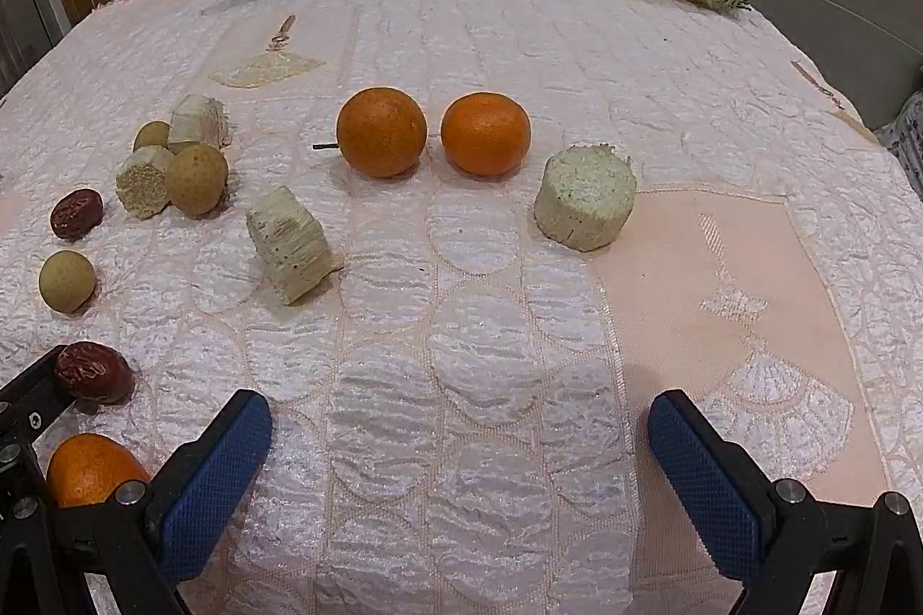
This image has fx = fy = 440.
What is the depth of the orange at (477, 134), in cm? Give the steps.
Physical size ≈ 3.2 cm
Opposite edges: (440, 134), (530, 134)
Size in the image = 530 - 440 = 90 px
Distance from the camera = focal length * physical size / size in the image = 440 * 3.2 / 90 = 15.6 cm
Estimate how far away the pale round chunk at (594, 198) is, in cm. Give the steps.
Physical size ≈ 3.0 cm
Opposite edges: (542, 183), (631, 209)
Size in the image = sqrt((631 - 542)^2 + (209 - 183)^2) = 93 px
Distance from the camera = focal length * physical size / size in the image = 440 * 3.0 / 93 = 14.2 cm
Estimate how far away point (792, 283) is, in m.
0.132
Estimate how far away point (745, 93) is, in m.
0.209
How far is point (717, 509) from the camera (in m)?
0.067
